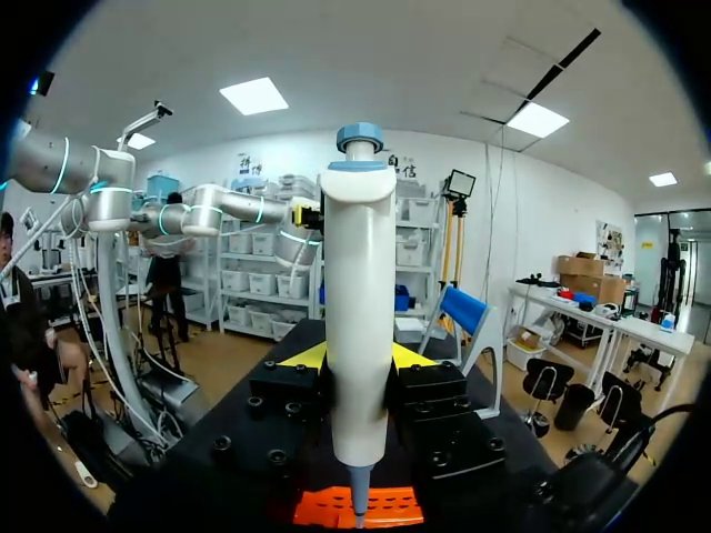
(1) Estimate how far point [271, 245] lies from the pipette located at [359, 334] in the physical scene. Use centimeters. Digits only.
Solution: 240.9
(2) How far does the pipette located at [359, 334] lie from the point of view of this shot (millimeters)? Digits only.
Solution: 93
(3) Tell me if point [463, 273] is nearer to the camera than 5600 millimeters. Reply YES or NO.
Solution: YES
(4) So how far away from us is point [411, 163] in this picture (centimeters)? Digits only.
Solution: 265.0
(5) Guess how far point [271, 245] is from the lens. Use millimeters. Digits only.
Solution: 2314
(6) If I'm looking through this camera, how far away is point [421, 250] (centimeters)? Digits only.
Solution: 208.8
